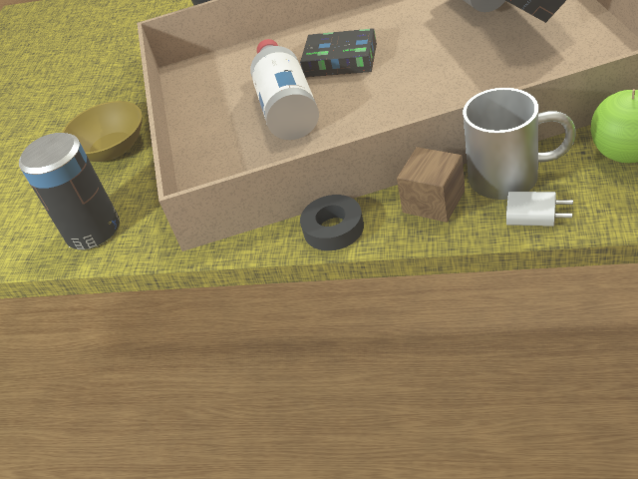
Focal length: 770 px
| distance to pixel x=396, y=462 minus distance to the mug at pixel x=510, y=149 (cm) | 74.9 |
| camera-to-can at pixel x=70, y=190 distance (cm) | 80.8 |
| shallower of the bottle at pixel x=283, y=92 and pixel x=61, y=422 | bottle at pixel x=283, y=92 |
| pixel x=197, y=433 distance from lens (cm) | 163.5 |
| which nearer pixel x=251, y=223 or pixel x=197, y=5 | pixel x=251, y=223 |
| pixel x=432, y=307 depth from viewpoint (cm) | 174.6 |
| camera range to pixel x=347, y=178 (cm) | 82.2 |
